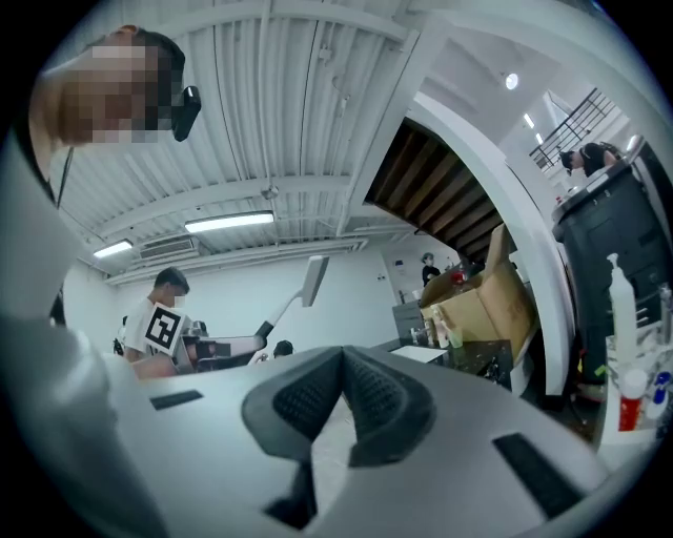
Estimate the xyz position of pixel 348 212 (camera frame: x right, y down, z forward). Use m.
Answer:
(0.107, -0.836, 2.365)

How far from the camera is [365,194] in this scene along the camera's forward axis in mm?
2076

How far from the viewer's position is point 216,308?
2495mm

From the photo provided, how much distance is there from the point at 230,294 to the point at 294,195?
2184 mm

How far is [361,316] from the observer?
9.881ft

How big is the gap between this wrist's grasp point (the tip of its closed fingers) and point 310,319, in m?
2.893

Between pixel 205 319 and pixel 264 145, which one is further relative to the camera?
pixel 205 319

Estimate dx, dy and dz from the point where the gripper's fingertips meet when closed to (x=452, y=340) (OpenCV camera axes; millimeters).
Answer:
(613, 351, 611)

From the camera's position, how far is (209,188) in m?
1.509

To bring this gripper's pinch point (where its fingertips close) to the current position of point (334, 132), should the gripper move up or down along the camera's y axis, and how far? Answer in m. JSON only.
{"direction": "up", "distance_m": 1.480}

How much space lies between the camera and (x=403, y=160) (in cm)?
162.1

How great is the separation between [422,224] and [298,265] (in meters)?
2.401

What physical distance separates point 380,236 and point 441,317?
306.1 centimetres

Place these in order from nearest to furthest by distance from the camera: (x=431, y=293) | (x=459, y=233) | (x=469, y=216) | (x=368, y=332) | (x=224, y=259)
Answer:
1. (x=431, y=293)
2. (x=469, y=216)
3. (x=459, y=233)
4. (x=224, y=259)
5. (x=368, y=332)

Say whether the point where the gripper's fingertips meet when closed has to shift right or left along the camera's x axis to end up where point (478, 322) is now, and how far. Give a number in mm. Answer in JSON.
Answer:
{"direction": "right", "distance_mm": 693}

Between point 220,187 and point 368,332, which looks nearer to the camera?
point 220,187

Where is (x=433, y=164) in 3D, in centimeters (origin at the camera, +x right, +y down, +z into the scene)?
(110.1, -123.0, 154.9)

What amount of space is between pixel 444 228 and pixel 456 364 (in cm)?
243.2

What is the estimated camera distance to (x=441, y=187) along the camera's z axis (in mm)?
1754

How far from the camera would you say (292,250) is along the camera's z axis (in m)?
2.827

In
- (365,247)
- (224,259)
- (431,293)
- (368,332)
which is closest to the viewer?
(431,293)

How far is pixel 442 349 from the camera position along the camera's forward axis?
0.762 meters

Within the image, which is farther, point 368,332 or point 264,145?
point 368,332

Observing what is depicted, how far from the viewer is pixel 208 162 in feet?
4.157

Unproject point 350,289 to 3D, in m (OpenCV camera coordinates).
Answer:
(0.184, 0.455, 3.182)

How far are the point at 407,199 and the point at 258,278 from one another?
9.701 feet

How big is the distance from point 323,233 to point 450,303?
107.83 inches
